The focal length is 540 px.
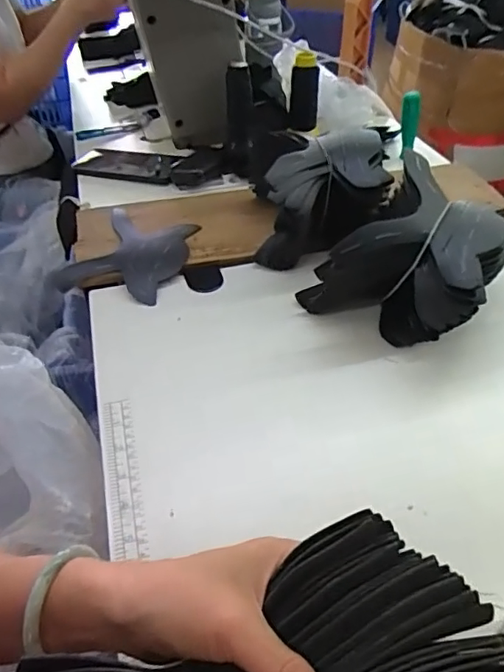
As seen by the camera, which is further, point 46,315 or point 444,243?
point 46,315

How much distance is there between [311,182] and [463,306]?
0.733 feet

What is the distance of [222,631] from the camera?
23.8cm

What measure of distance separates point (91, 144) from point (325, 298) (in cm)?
59.8

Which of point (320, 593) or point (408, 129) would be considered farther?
point (408, 129)

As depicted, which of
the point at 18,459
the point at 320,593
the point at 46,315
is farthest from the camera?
the point at 46,315

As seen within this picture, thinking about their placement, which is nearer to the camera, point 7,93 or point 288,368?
point 288,368

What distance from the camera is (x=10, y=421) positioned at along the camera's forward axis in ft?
1.407

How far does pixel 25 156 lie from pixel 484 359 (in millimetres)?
1146

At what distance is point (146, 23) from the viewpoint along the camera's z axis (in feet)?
2.516

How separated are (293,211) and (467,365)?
230 millimetres

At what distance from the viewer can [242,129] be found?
0.849 m

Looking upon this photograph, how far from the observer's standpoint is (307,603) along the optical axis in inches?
9.61

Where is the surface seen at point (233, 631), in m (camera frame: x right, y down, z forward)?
(-0.008, 0.130, 0.238)

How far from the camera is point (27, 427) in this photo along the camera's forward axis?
1.412 ft

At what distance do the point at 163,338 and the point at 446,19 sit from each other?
226.1 centimetres

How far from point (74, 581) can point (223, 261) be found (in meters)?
0.411

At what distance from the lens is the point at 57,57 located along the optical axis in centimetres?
112.0

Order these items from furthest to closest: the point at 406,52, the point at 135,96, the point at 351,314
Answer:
1. the point at 406,52
2. the point at 135,96
3. the point at 351,314

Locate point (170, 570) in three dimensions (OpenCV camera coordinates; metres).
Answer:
(-0.040, 0.116, 0.267)

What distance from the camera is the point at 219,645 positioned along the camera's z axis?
0.782ft

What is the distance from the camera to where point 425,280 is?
0.487m

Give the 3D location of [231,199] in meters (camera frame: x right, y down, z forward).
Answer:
(-0.028, -0.188, 0.743)
